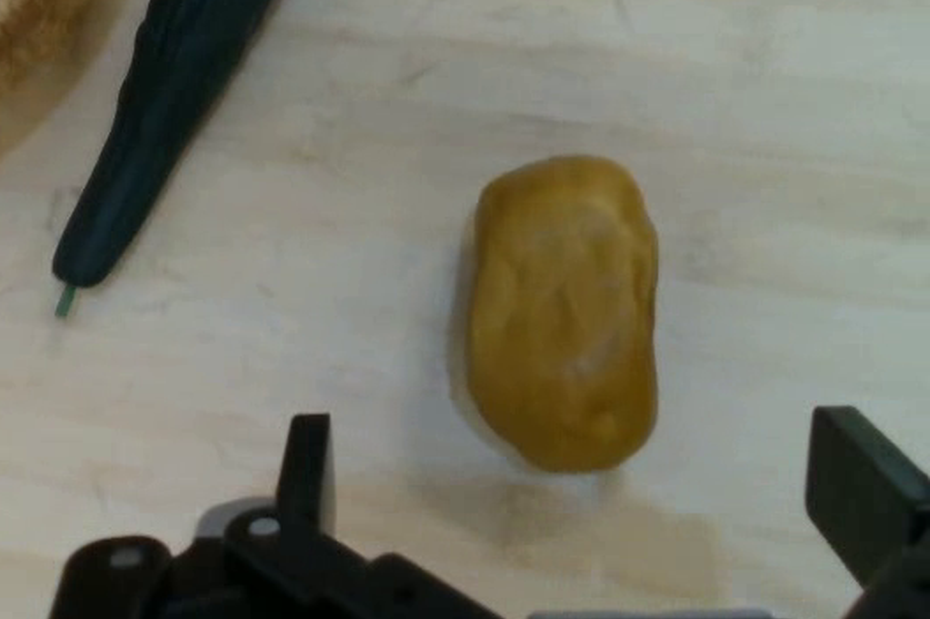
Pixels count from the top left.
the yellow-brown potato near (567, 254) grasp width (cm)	5.2
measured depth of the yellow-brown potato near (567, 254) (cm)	30.1
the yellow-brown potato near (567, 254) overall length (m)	0.091
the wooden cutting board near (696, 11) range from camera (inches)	14.1
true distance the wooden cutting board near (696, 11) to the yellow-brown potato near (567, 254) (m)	0.114
